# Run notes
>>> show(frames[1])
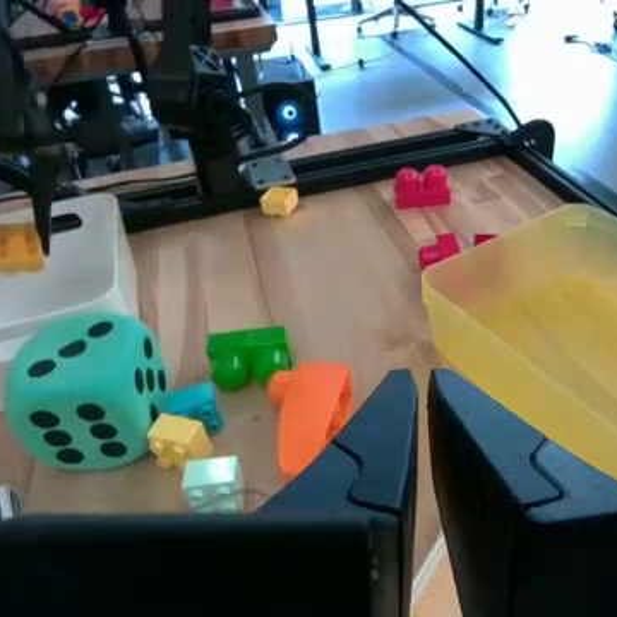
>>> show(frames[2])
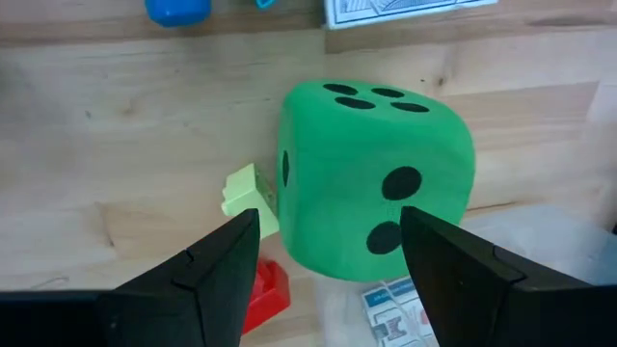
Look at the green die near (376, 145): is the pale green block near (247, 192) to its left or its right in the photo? Left.
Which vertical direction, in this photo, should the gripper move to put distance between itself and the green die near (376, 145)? Down.
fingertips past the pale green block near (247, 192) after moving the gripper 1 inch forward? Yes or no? No.
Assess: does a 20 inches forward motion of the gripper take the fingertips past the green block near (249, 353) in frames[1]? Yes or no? Yes.
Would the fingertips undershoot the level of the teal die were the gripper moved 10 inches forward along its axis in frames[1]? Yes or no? No.
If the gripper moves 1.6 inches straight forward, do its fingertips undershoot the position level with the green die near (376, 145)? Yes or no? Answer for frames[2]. No.
